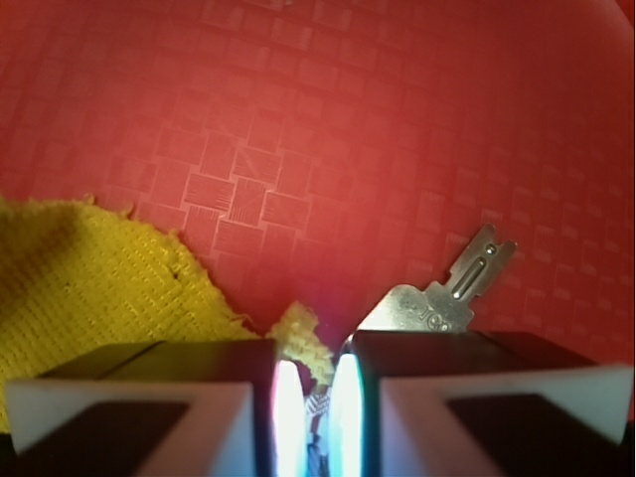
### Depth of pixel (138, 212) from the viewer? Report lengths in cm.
6.5

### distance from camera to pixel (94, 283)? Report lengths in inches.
2.5

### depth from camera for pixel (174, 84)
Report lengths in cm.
6.8

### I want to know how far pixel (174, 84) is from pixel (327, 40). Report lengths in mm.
36

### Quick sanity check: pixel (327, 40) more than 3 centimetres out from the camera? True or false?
True.

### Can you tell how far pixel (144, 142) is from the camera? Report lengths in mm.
66

